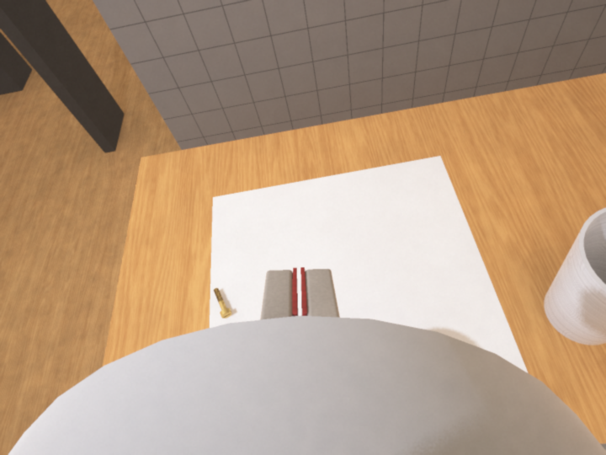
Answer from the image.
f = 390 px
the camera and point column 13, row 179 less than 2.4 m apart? yes
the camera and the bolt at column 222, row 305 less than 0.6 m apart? yes
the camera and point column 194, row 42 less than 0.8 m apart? yes
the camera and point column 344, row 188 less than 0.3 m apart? no
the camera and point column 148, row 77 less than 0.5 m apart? no
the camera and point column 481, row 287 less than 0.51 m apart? yes
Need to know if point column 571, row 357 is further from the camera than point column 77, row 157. no
